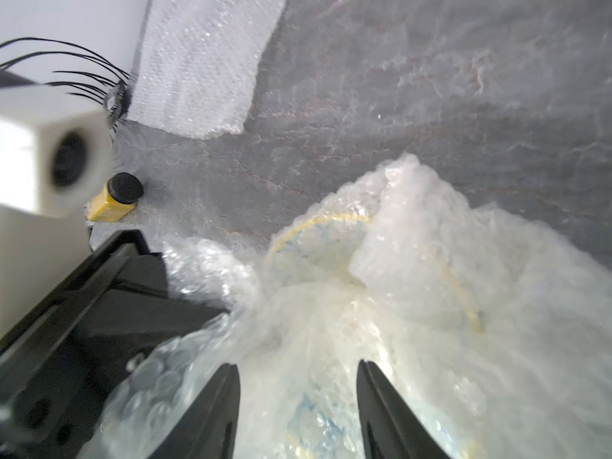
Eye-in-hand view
The nearer to the camera, of the black cap located at (118,195) and the spot at pixel (199,153), is the spot at pixel (199,153).
The distance of the spot at pixel (305,18) from the black cap located at (118,195) is about 33 centimeters.
The spot at pixel (305,18) lies at roughly 23 centimeters from the camera.
Looking through the camera, the spot at pixel (195,192) is about 31 centimeters away.
